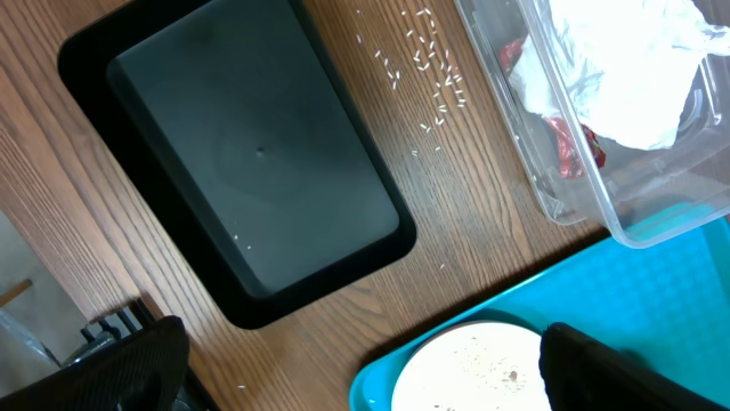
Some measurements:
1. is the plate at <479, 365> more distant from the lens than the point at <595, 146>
Yep.
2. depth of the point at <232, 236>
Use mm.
It's roughly 346 mm from the lens.
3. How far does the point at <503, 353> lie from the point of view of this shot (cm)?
Maybe 38.1 cm.
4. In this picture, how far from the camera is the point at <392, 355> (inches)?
Depth: 14.8 in.
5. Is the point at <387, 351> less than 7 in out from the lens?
Nope.
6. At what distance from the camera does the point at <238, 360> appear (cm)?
It's roughly 37.7 cm from the lens.
